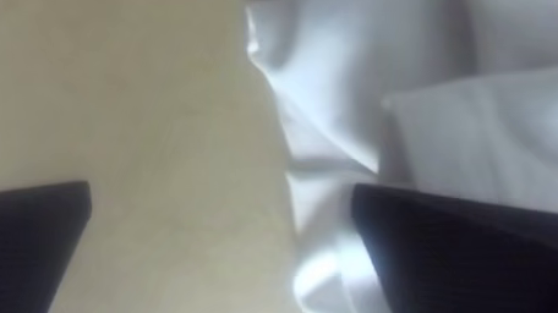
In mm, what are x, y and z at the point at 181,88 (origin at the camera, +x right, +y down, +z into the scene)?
(-50, -34, 209)

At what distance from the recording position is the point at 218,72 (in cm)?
20.6

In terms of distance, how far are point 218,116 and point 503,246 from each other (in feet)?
0.542

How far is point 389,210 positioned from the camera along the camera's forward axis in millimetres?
91

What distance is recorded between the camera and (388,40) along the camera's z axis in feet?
0.433

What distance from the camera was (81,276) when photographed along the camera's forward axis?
22.6 centimetres

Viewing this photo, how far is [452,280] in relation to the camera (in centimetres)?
7.1

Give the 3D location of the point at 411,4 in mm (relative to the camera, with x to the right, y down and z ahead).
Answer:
(45, -48, 128)

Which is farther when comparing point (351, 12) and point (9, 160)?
point (9, 160)

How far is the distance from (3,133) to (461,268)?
26.4cm

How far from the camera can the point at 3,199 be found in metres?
0.066

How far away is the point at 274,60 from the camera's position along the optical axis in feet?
0.510

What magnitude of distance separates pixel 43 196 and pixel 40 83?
17.8 cm

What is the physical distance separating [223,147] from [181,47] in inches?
2.22

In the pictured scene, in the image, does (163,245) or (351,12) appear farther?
(163,245)

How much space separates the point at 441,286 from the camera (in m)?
0.074
